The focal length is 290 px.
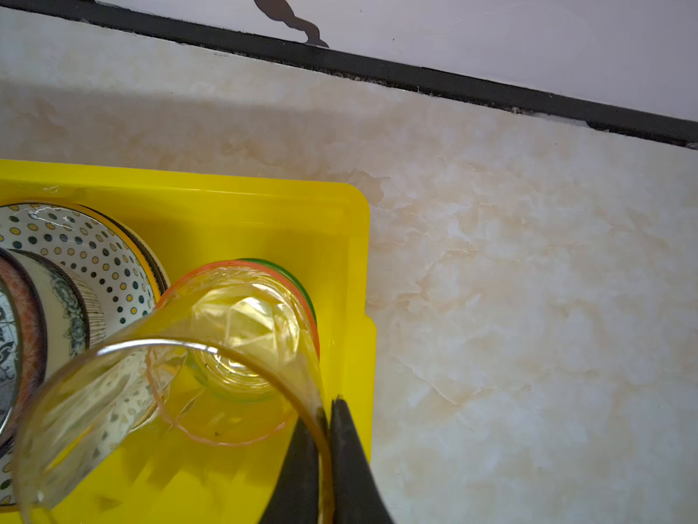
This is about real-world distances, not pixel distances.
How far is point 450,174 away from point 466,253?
7.3 cm

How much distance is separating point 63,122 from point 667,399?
623 millimetres

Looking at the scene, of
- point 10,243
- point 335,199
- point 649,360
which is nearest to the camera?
point 335,199

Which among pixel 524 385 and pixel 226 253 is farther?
pixel 524 385

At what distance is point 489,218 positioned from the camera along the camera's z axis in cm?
29.7

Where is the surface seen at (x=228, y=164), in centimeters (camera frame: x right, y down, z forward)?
(-11.9, -9.0, 27.6)

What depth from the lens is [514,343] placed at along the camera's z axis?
0.955ft

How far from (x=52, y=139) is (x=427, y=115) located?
374 millimetres

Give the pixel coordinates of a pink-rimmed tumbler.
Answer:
[306,318]

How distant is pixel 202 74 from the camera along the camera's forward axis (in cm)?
27.9

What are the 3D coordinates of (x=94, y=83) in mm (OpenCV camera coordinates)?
(-258, -169, 268)

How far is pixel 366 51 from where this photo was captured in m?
0.31

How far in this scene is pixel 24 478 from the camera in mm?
72

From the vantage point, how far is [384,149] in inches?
11.47

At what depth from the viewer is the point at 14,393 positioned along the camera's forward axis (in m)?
0.13

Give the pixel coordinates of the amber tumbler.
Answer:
(75,408)

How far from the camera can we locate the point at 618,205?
30.9 centimetres

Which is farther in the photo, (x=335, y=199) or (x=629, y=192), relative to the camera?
(x=629, y=192)

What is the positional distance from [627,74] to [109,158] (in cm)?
51.3
